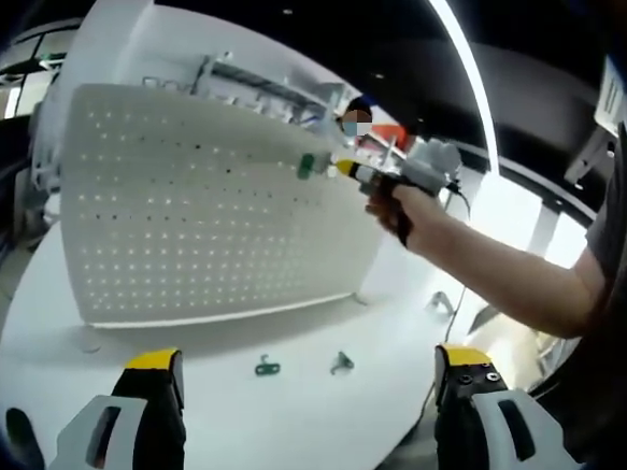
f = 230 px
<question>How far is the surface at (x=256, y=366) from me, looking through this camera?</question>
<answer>Roughly 31.6 cm.</answer>
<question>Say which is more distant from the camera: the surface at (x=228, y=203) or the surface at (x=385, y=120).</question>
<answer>The surface at (x=385, y=120).</answer>
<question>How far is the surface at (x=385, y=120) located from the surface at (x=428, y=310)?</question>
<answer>Roughly 427.2 cm.</answer>
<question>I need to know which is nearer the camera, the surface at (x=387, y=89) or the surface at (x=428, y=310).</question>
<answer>The surface at (x=428, y=310).</answer>
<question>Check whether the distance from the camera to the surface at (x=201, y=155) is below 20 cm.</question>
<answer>No.</answer>
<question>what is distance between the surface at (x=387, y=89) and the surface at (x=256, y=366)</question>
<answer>Roughly 385.8 cm.</answer>
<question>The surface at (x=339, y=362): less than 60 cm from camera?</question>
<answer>Yes.</answer>
